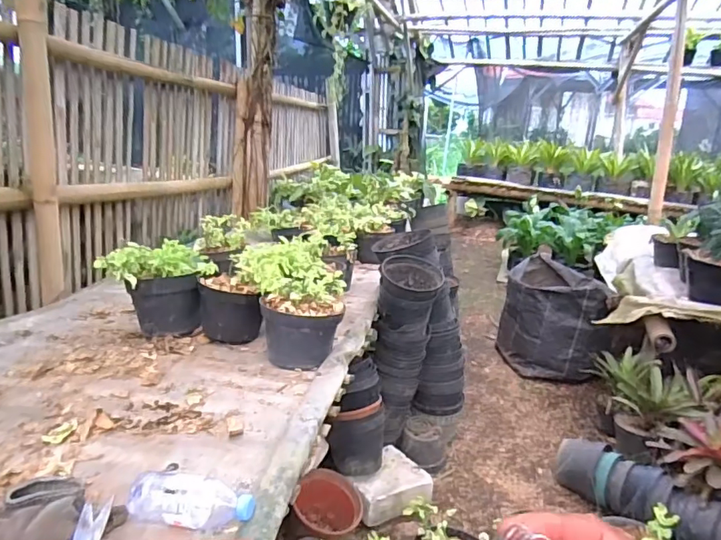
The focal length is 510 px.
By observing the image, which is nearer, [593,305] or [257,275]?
[257,275]

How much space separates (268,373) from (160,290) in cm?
34.1

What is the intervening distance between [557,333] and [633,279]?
1.550 ft

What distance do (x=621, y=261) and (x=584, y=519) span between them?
2492 millimetres

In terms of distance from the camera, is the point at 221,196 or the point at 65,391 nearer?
the point at 65,391

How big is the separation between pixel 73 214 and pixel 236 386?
128.0cm

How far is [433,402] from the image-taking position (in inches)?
60.19

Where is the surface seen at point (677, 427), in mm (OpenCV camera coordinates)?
(920, 458, 1496)

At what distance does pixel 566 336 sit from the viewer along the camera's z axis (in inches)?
79.19

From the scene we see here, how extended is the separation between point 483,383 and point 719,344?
1109 mm

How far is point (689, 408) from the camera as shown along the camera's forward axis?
1.574 metres

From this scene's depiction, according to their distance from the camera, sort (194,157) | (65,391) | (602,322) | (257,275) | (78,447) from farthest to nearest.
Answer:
(194,157), (602,322), (257,275), (65,391), (78,447)

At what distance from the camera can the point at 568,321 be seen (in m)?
2.002

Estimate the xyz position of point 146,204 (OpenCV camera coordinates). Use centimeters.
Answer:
(-96.1, -29.3, 231.6)

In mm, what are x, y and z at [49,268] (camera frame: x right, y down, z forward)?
(-1025, -3, 1699)

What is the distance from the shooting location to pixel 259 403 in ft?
2.939

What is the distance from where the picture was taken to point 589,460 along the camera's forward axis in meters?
1.366

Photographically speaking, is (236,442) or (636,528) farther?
(636,528)

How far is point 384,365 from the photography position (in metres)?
1.429

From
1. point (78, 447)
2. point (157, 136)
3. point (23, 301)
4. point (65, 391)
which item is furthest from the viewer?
point (157, 136)

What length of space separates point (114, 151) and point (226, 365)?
143.4 cm

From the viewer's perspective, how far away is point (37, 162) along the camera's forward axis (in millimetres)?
1594

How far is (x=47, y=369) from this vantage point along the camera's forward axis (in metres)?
1.048
